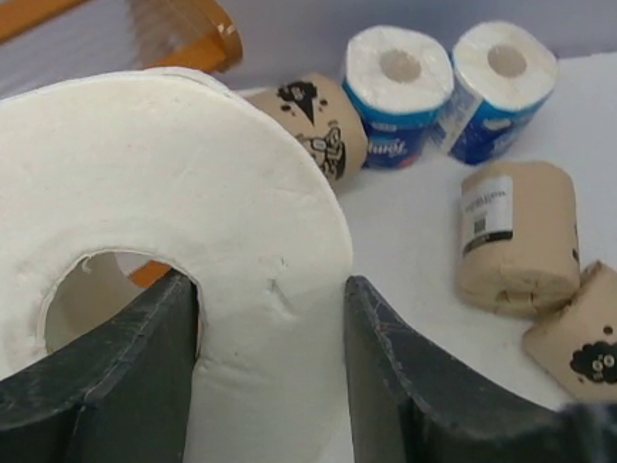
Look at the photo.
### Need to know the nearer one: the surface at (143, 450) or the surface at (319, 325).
The surface at (143, 450)

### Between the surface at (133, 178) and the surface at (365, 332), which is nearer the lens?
The surface at (365, 332)

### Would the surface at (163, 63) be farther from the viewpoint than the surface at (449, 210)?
No

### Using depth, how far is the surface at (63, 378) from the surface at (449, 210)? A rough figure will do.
0.60 metres

